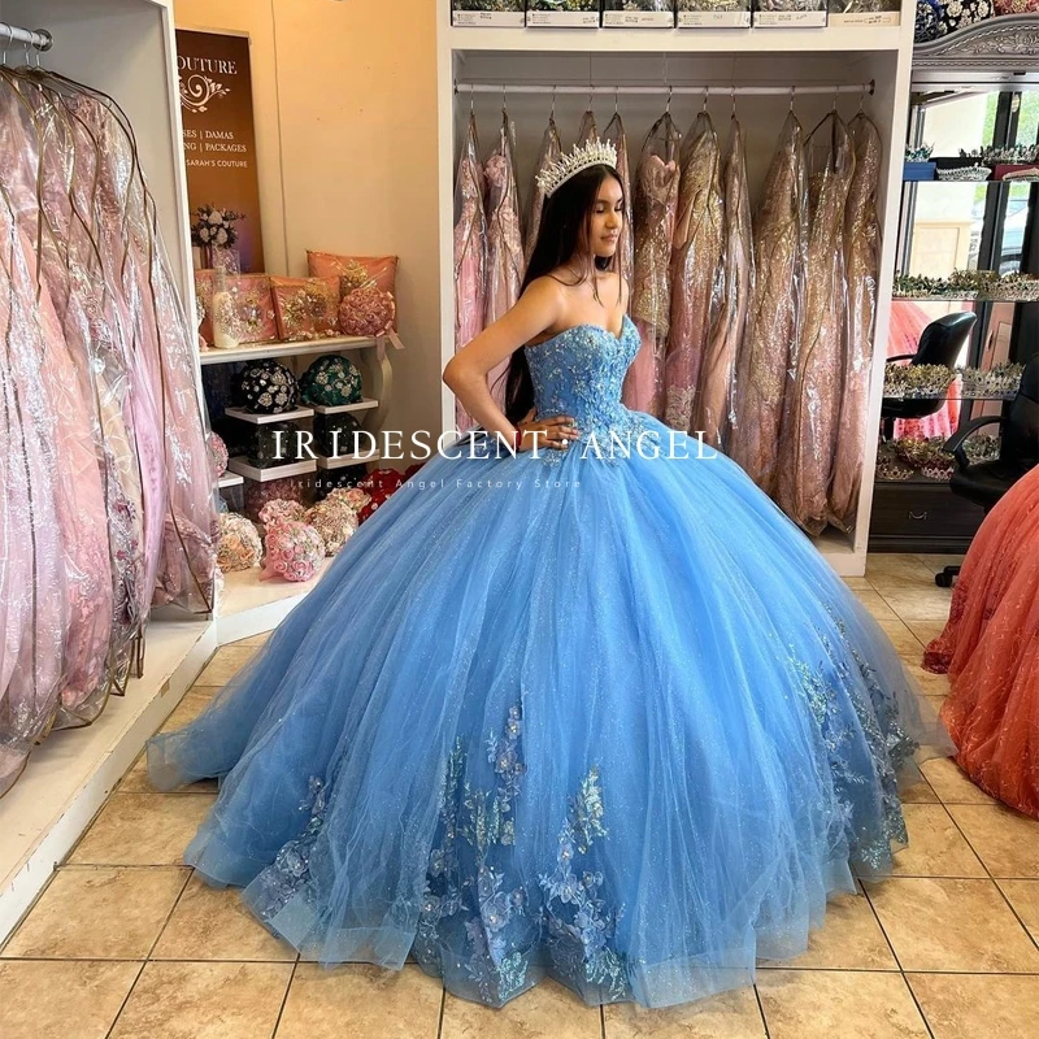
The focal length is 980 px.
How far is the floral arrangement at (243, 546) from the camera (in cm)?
338.5
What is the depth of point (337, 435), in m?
3.773
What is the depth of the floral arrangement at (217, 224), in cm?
367.4
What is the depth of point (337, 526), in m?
3.541
